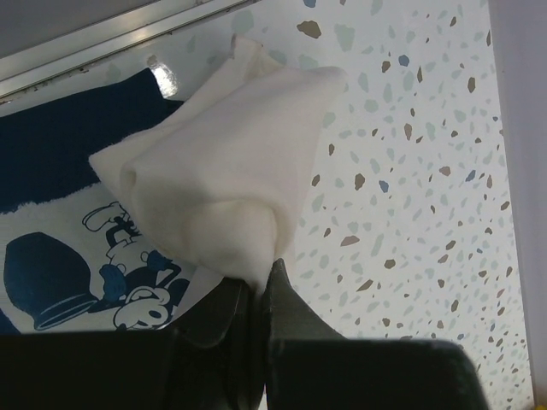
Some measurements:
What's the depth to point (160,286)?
Maybe 29.7 centimetres.
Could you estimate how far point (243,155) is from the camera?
Looks like 14.8 centimetres.
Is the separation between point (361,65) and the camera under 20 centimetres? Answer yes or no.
No.
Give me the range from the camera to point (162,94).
Around 28.0 centimetres.
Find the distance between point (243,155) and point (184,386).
It comes to 11.8 centimetres.
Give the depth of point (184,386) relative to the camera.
It's roughly 3.8 centimetres from the lens.
